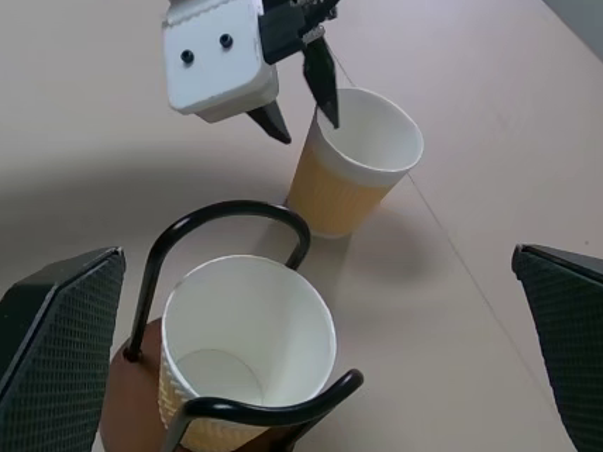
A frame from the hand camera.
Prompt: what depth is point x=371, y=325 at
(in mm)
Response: The depth is 372 millimeters.

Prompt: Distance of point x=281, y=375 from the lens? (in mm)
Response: Around 287 millimeters.

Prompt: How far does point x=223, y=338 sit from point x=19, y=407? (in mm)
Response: Roughly 247 millimeters.

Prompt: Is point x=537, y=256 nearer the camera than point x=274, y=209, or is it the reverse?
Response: Point x=537, y=256 is in front.

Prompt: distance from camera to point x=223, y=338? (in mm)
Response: Estimated at 304 millimeters.

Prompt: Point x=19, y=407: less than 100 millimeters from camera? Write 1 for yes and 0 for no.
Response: 1

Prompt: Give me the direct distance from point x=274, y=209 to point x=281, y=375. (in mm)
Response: That's roughly 99 millimeters.

